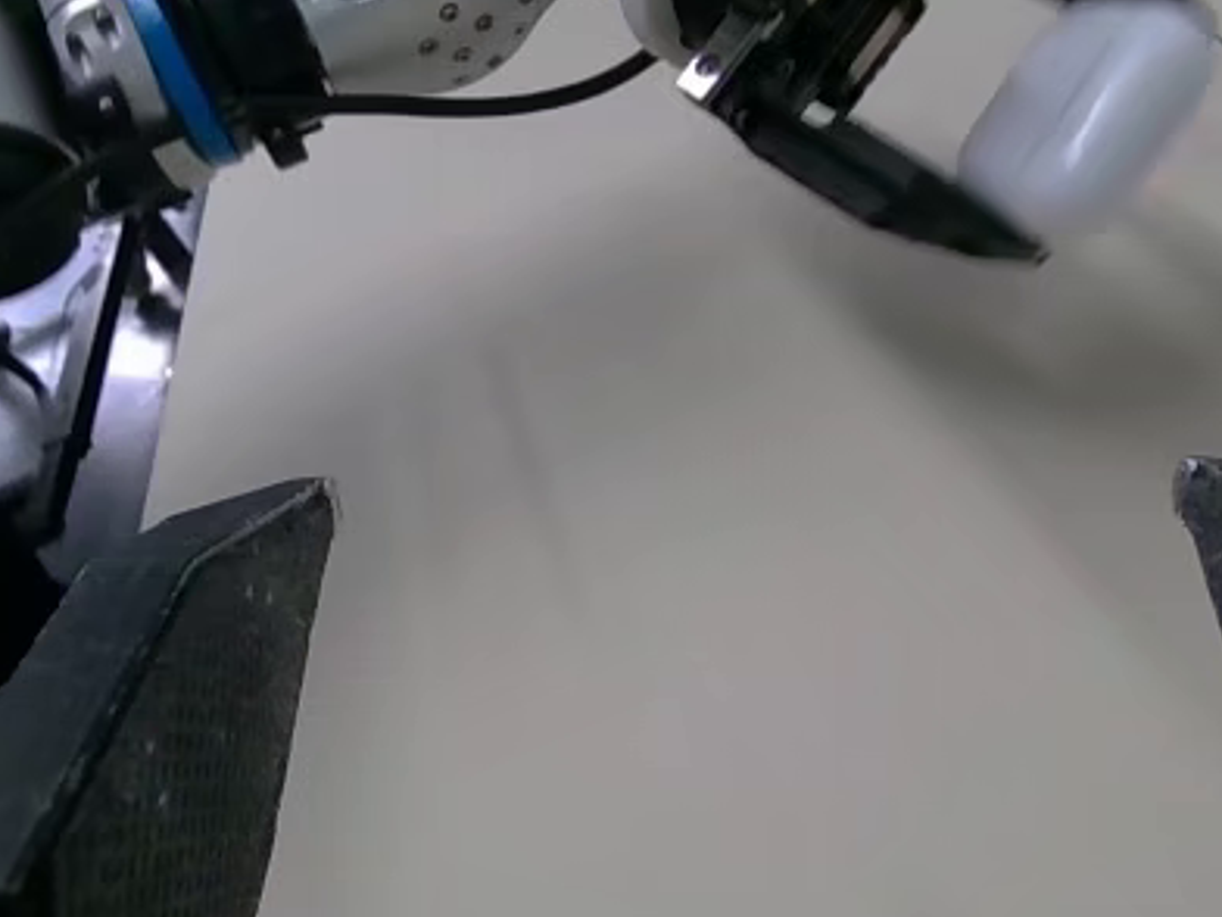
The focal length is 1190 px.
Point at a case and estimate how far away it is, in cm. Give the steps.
Pixel: (1086, 110)
Opposite edges: (1007, 217), (1170, 0)
Span in pixels = sqrt((1170 - 1007)**2 + (217 - 0)**2) = 271 px
Actual span ~ 5.3 cm
Distance = focal length * actual span / span in pixels = 1190 * 5.3 / 271 = 23.3 cm
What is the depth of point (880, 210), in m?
0.26
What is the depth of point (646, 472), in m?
0.34
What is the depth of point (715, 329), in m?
0.38
